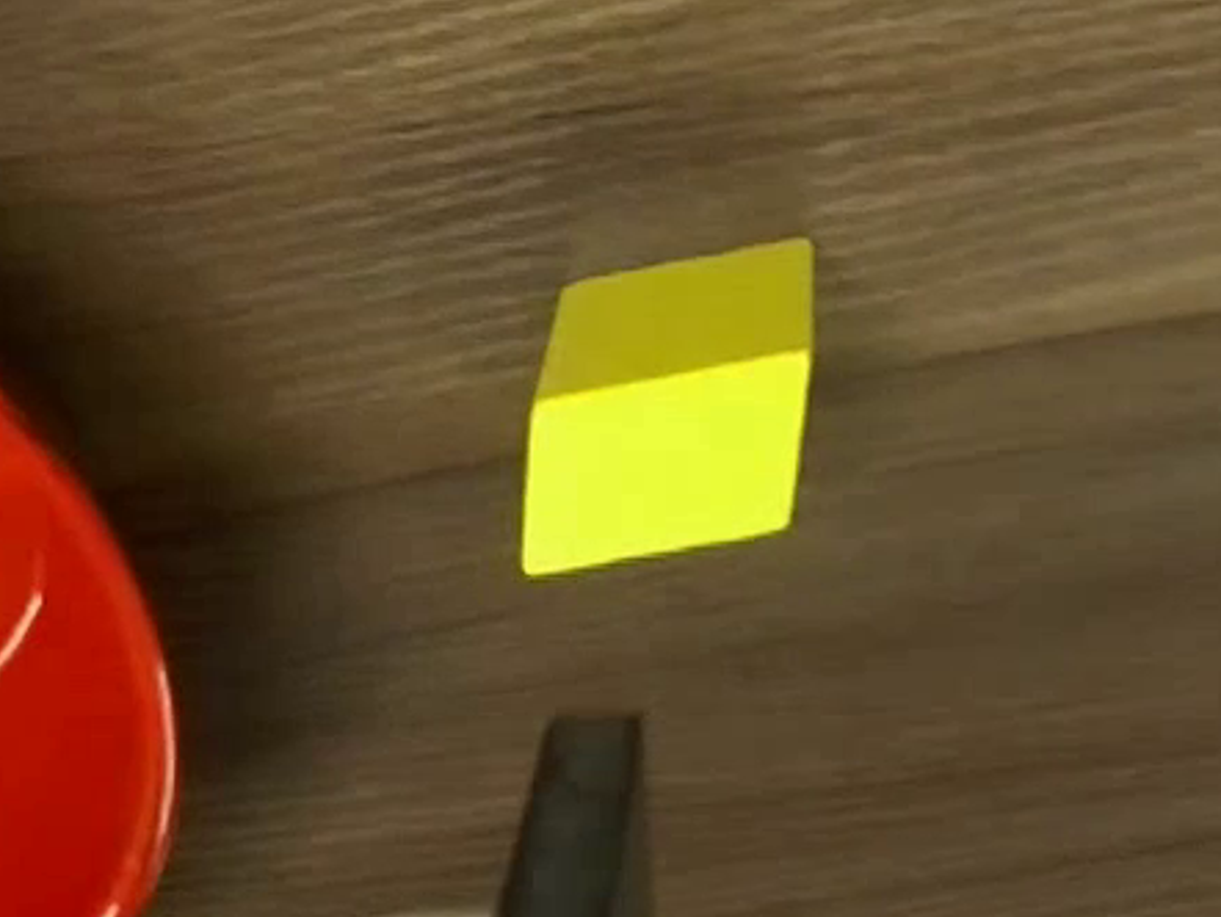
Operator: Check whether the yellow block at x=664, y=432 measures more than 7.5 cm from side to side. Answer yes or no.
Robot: No.
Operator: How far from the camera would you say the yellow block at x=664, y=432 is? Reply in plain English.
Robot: Depth: 27 cm.
